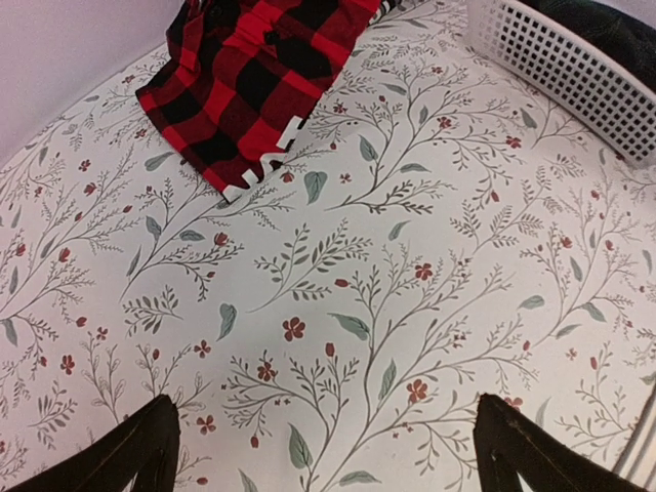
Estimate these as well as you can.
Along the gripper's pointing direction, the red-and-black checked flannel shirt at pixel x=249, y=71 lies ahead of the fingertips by 23.6 centimeters.
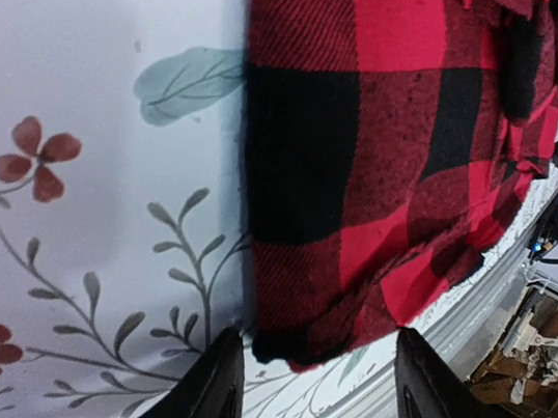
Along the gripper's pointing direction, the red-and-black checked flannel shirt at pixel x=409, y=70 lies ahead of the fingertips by 2.0 centimeters.
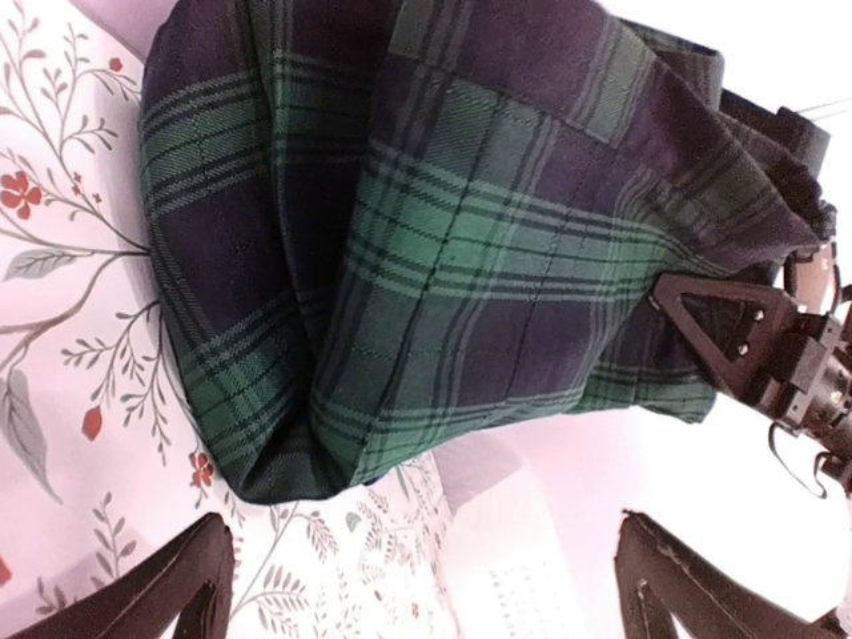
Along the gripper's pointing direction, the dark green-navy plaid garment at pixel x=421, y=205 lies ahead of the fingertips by 6.0 centimeters.
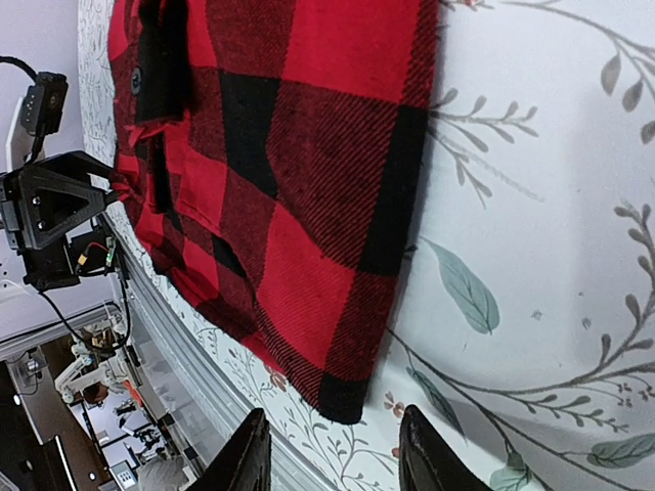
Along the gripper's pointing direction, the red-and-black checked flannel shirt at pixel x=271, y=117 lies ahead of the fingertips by 3.8 centimeters.
